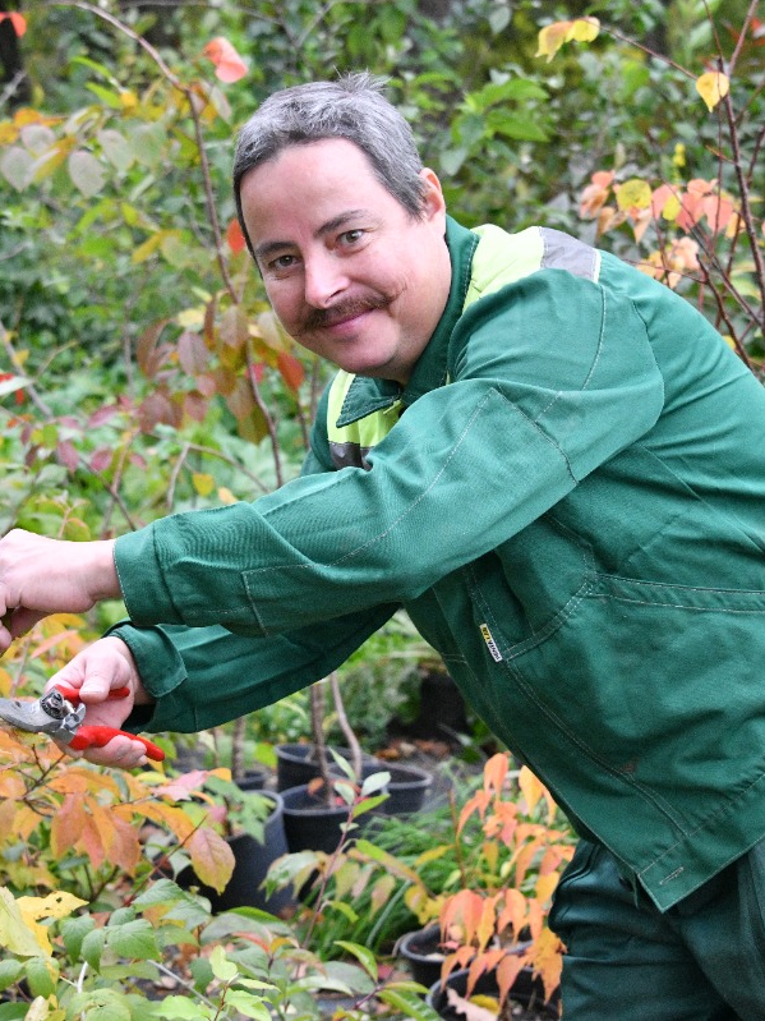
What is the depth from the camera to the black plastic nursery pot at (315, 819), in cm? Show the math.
Opposite edges: (303, 784), (303, 850)
Physical size across the view: about 18.9 cm
Apparent size = 850 - 784 = 66 px
Focal length: about 1540 px
Depth = focal length * physical size / apparent size = 1540 * 18.9 / 66 = 441.0 cm
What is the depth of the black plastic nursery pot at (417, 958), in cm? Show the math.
Opposite edges: (429, 924), (429, 987)
Physical size across the view: about 15.1 cm
Apparent size = 987 - 924 = 63 px
Depth = focal length * physical size / apparent size = 1540 * 15.1 / 63 = 369.1 cm
